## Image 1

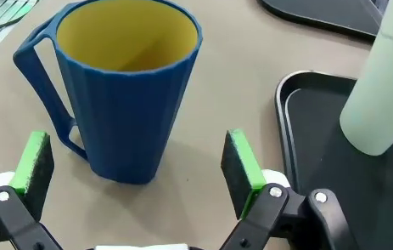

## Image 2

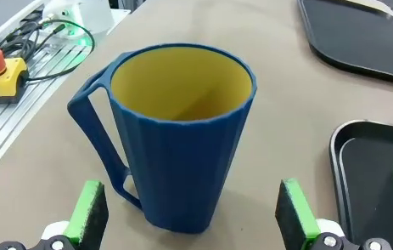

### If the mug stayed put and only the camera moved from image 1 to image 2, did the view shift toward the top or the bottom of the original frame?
the top

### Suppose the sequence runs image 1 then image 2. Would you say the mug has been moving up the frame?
no

